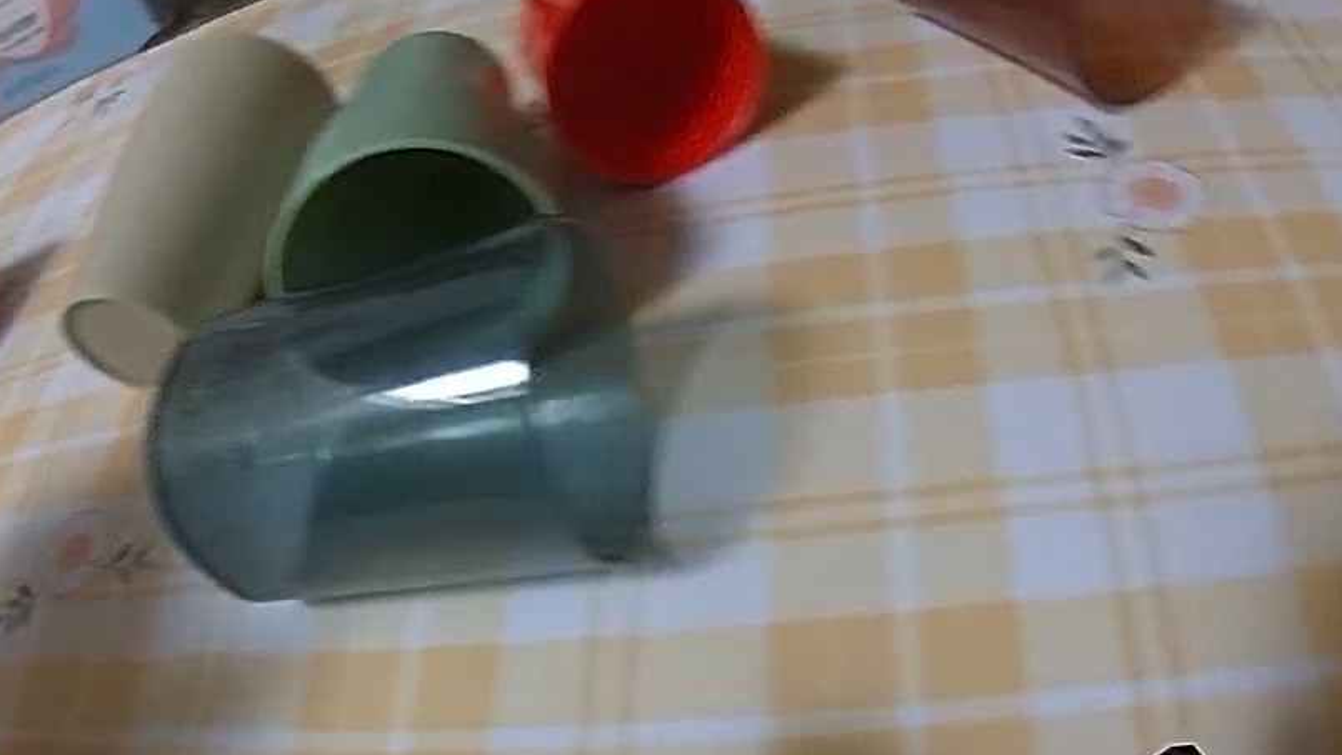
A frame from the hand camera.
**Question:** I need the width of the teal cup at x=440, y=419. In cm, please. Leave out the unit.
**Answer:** 6.2

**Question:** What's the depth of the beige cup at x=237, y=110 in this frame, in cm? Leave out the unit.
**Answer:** 27.1

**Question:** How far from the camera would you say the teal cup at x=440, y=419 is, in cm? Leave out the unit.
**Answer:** 17.3

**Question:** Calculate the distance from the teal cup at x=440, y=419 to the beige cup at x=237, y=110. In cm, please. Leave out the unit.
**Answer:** 17.7

